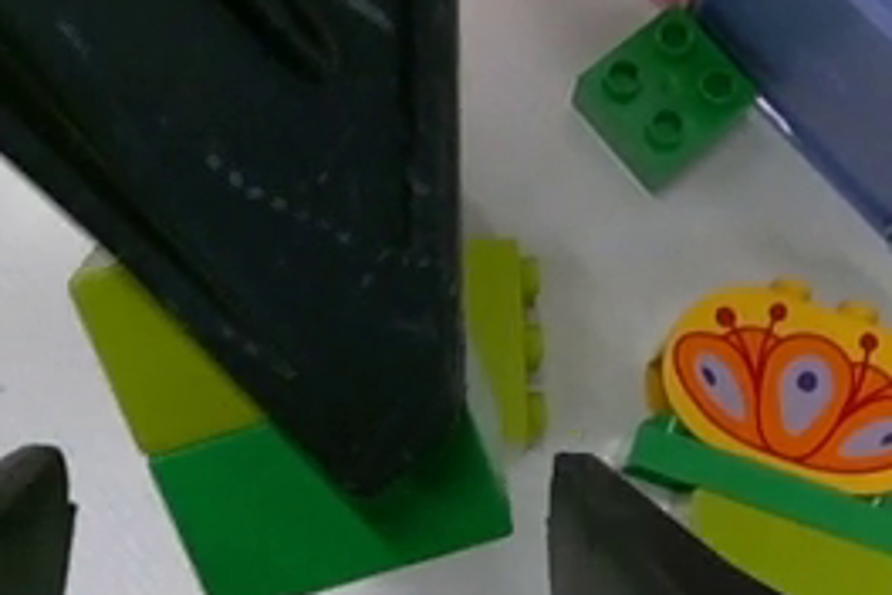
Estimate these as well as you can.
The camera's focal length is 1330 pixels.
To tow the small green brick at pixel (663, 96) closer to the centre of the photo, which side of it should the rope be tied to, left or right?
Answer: left
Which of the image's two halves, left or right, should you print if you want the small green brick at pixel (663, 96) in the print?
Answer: right
